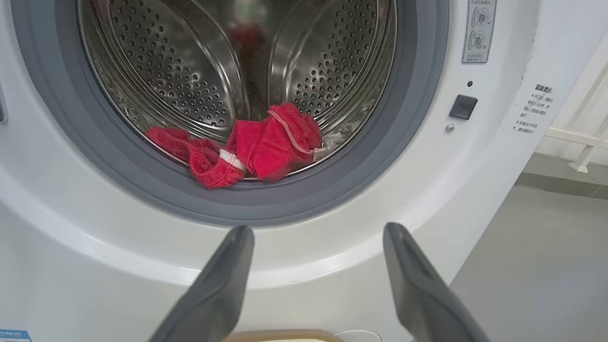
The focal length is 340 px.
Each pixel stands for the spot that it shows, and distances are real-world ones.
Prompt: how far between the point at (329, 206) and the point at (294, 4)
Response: Around 316 millimeters

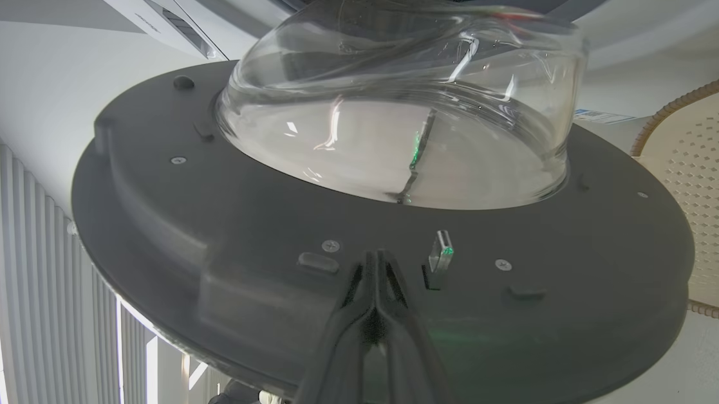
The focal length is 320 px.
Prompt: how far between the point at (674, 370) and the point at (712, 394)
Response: Around 50 millimeters

